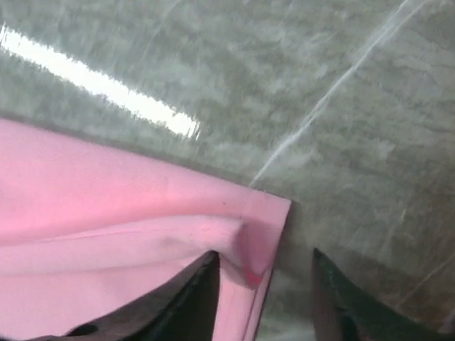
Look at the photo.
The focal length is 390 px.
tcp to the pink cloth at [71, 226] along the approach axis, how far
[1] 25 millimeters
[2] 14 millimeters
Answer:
[1] 25 millimeters
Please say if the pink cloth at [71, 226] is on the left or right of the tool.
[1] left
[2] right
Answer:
[1] left
